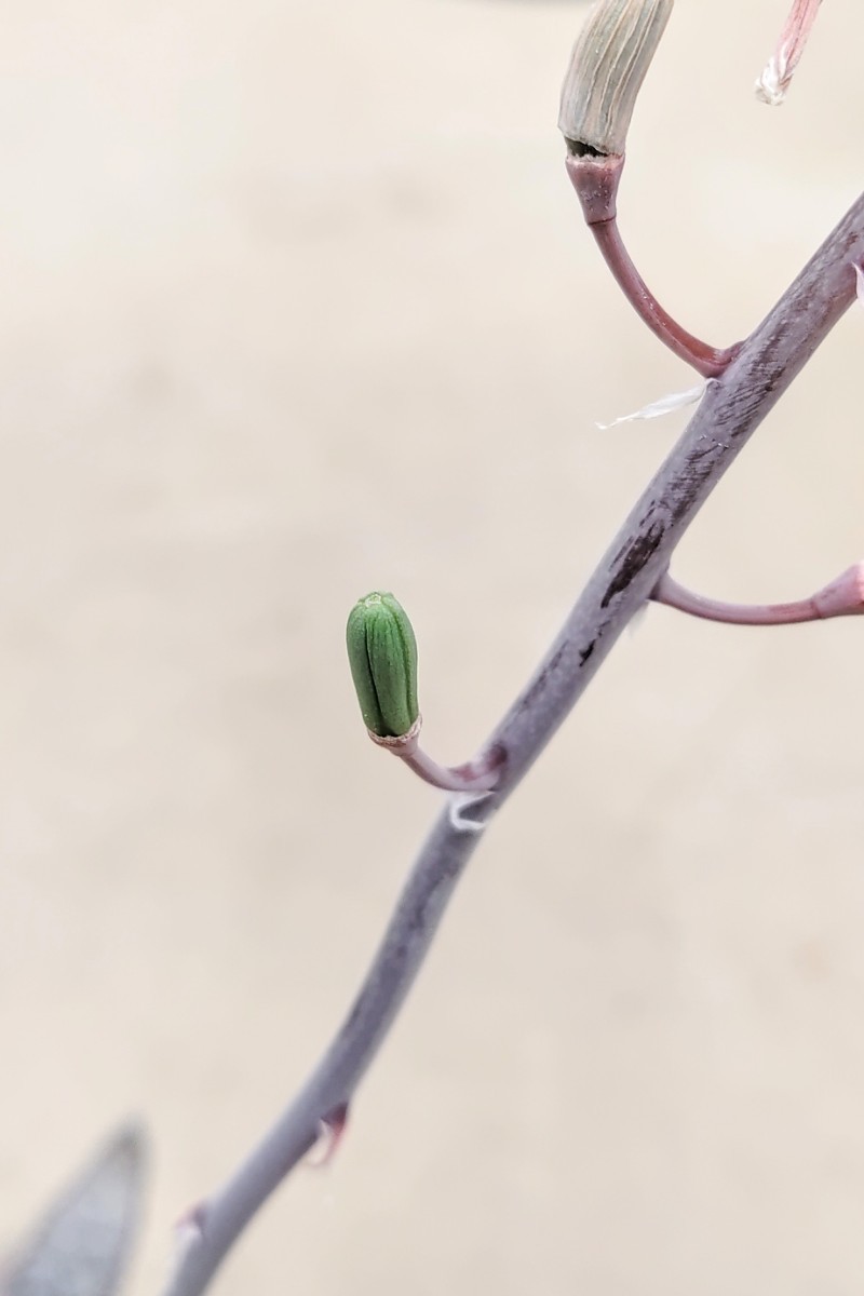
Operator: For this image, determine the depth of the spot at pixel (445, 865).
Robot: 196 mm
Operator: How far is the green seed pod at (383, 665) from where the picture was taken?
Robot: 159 mm
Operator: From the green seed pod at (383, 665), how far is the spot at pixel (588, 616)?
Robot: 24 mm
